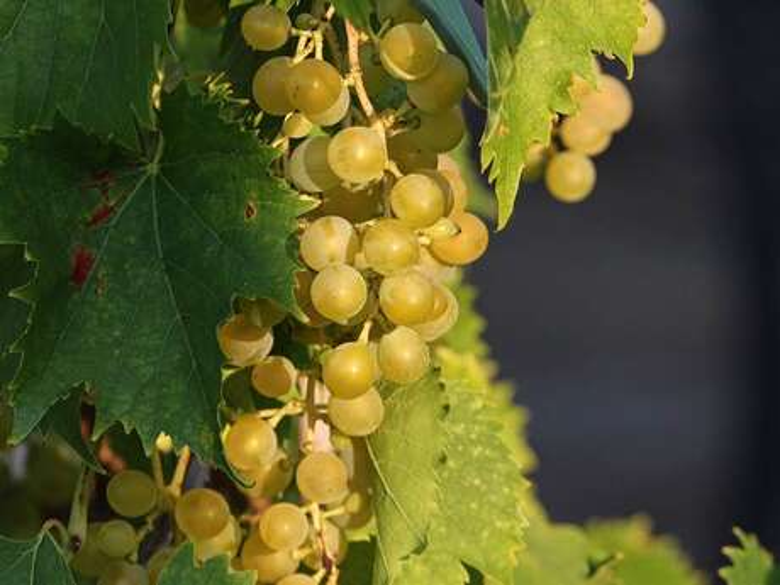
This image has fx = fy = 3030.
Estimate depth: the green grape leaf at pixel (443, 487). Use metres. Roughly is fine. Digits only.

0.76

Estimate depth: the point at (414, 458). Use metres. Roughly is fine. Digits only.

0.74

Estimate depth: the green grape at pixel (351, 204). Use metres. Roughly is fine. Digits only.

0.73

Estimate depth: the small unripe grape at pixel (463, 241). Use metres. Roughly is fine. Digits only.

0.74

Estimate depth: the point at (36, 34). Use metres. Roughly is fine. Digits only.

0.72

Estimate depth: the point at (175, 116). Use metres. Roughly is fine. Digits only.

0.73

